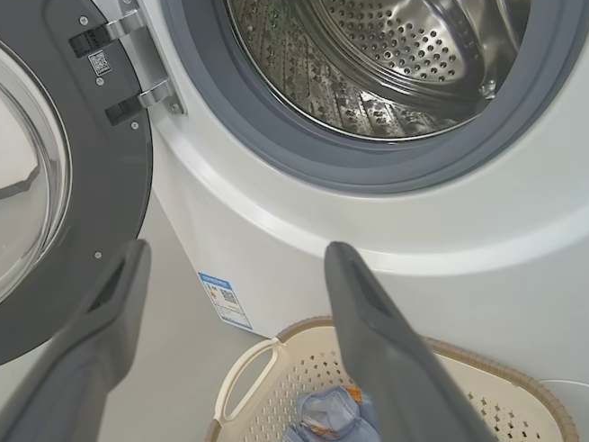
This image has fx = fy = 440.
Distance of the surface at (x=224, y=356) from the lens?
The range from the camera to the surface at (x=224, y=356) is 69cm.
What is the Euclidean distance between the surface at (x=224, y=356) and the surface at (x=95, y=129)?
The surface at (x=224, y=356) and the surface at (x=95, y=129) sit about 41cm from each other.
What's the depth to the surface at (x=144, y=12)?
The z-distance from the camera to the surface at (x=144, y=12) is 41cm.
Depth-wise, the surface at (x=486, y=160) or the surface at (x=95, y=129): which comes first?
Checking the surface at (x=486, y=160) against the surface at (x=95, y=129), the one with less depth is the surface at (x=486, y=160).
